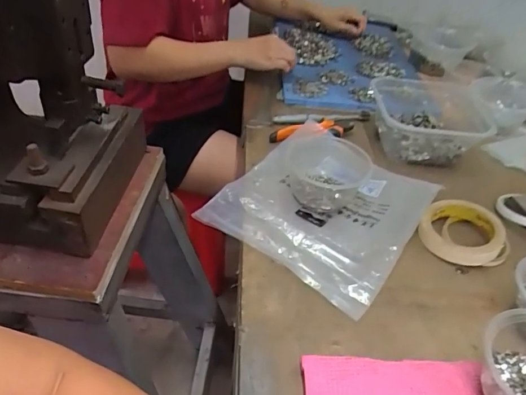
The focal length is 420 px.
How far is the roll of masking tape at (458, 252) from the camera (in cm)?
54.5
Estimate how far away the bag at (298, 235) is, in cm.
56.5
